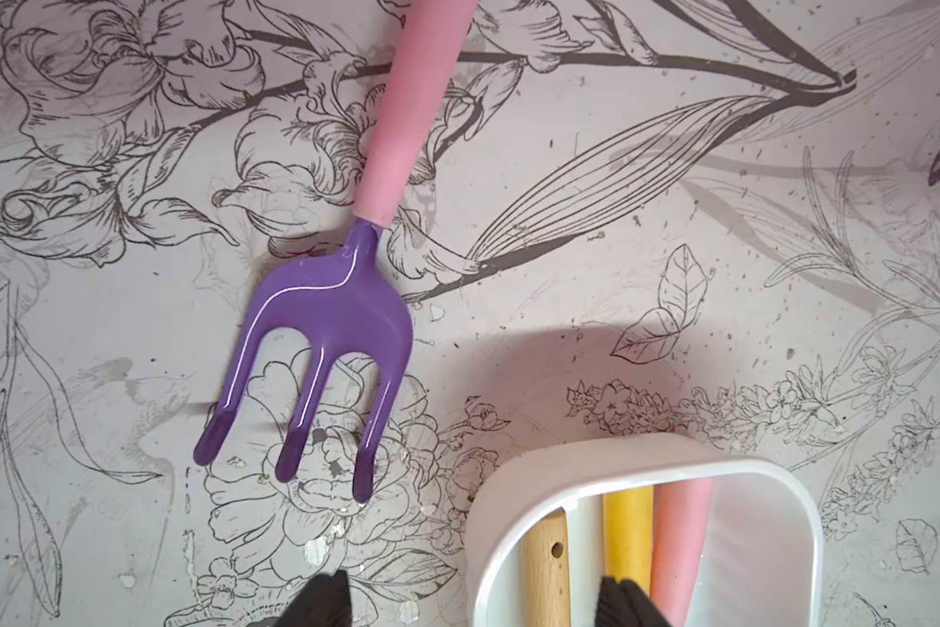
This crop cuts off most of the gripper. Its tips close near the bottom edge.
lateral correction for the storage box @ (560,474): Right by 1.4 inches
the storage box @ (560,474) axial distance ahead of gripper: 4.0 inches
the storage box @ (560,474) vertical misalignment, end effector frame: Down by 2.6 inches
